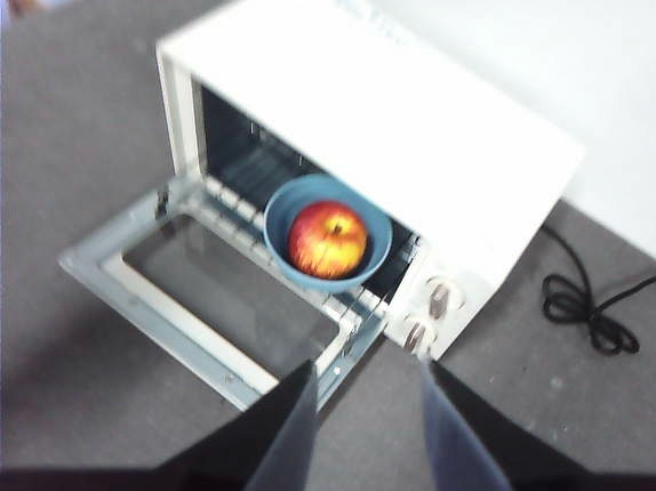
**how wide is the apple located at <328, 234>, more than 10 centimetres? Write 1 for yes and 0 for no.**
0

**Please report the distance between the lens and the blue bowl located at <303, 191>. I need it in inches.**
Depth: 19.3 inches.

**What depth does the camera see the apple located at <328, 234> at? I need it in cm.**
Maybe 45.7 centimetres.

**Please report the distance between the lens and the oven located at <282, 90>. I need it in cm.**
Roughly 44.7 centimetres from the viewpoint.

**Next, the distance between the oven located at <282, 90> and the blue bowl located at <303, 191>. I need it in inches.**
Roughly 3.6 inches.

